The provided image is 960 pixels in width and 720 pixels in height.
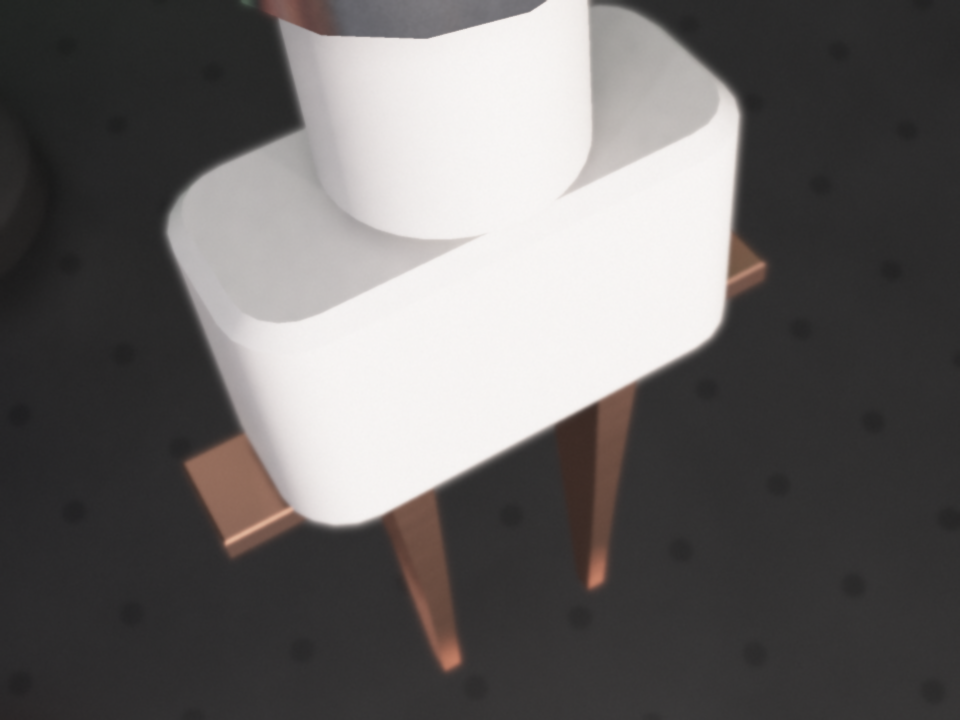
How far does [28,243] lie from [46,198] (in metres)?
0.022

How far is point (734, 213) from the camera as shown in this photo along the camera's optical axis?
58.4 centimetres

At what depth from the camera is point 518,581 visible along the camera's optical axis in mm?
531

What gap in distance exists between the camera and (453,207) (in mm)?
207

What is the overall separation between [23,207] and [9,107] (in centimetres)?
4.3

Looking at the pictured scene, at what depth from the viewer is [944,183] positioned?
589mm

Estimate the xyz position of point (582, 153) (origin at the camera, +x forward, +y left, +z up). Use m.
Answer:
(0.217, -0.016, 0.033)

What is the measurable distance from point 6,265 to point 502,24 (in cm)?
43.4

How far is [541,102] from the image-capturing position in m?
0.198

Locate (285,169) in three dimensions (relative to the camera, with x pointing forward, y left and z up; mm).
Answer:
(229, 33, 32)

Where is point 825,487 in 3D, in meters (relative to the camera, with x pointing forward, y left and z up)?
(0.544, -0.139, -0.051)

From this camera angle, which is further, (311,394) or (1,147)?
(1,147)

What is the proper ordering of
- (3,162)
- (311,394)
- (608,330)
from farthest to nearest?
(3,162)
(608,330)
(311,394)

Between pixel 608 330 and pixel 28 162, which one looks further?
pixel 28 162

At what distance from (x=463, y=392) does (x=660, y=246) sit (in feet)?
0.140

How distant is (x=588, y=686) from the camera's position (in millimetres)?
518

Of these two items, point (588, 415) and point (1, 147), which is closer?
point (588, 415)

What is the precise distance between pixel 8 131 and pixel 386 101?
41.4 centimetres

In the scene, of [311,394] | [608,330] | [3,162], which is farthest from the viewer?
[3,162]

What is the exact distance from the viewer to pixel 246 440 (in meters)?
0.266

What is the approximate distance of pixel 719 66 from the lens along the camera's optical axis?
60.8 cm

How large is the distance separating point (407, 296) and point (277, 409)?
0.097 feet

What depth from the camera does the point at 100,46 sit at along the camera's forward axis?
0.612 m
